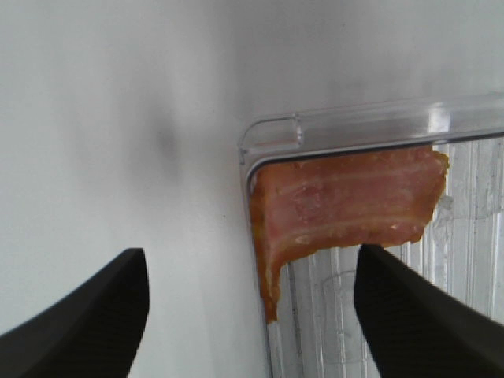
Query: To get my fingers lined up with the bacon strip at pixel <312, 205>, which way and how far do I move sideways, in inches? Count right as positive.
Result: 1.1
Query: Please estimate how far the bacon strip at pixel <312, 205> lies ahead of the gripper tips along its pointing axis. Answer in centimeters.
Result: 5.6
